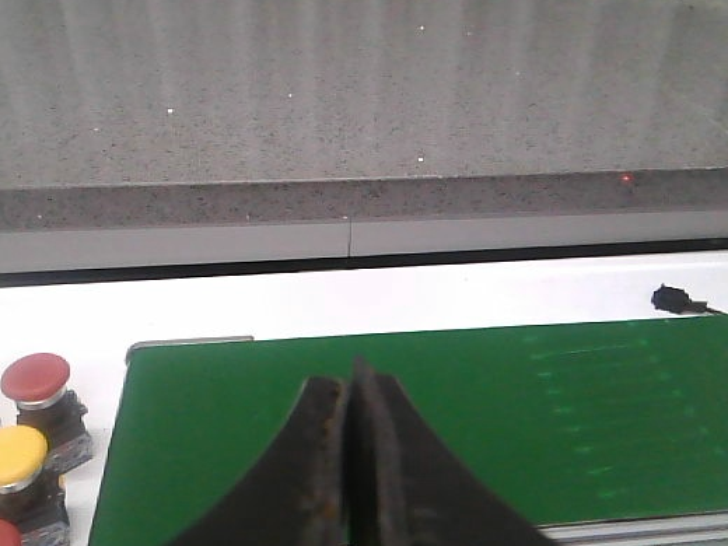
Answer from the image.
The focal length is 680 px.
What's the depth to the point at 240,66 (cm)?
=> Approx. 77.9 cm
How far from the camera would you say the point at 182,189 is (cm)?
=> Approx. 55.9 cm
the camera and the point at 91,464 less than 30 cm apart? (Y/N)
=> N
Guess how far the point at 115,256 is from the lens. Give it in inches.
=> Approx. 23.7 in
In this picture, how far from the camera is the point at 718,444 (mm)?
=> Approx. 388 mm
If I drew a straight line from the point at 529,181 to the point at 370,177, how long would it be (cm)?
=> Approx. 13.9 cm
